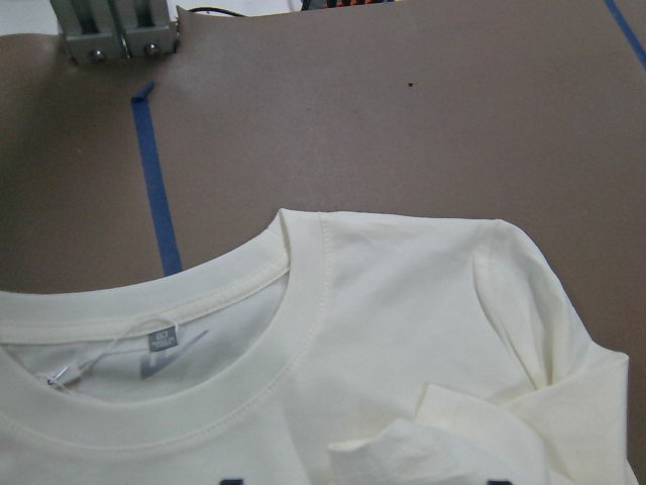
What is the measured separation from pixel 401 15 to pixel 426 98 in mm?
78

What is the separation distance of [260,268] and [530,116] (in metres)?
0.230

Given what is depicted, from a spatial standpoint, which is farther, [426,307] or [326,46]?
[326,46]

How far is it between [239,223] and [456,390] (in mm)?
156

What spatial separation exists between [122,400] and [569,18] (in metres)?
0.437

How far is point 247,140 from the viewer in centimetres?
29.8

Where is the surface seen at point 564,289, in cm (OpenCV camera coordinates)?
(15.2, 3.1, 29.5)

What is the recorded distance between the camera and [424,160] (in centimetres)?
31.5

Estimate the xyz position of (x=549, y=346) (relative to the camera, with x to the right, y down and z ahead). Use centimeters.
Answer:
(13.4, 6.3, 27.9)

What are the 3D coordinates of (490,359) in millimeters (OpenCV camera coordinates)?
(96, 68, 269)

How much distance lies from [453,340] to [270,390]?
0.108 metres

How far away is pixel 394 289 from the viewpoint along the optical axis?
275 mm

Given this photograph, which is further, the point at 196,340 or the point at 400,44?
the point at 400,44

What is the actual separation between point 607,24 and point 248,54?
12.13 inches

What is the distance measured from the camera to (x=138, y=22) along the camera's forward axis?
0.925 ft

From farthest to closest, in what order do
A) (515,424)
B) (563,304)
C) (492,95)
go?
(492,95)
(563,304)
(515,424)

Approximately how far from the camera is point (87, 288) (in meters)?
0.249

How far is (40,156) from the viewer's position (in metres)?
0.272

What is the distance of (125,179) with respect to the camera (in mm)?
275

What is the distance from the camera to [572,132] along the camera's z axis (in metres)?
0.345

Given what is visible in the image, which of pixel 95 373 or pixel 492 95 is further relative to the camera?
pixel 492 95

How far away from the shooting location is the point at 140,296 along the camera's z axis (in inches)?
9.85

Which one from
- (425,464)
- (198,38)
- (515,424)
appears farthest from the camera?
(198,38)
